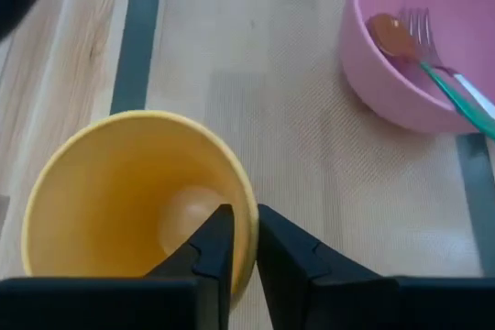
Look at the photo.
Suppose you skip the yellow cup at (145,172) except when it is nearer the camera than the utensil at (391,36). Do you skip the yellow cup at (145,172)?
no
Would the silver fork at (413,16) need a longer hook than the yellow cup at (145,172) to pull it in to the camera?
yes
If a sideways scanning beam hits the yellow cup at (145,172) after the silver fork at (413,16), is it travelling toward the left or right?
left
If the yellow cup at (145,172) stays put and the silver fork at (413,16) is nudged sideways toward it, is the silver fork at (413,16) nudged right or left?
left
